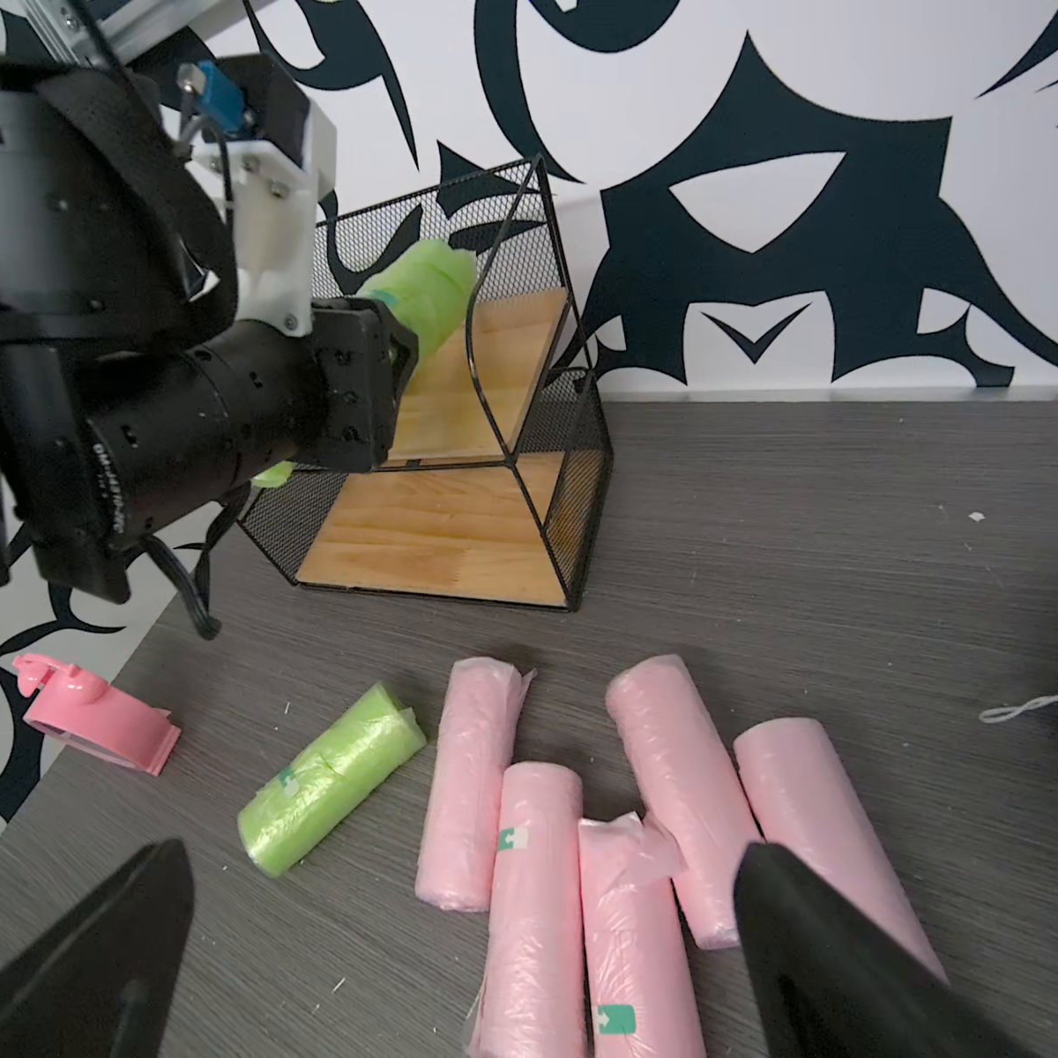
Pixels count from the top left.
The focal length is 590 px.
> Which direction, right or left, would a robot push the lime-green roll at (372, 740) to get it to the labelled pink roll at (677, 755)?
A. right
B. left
A.
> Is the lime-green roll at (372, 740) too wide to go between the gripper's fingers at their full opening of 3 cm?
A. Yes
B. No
A.
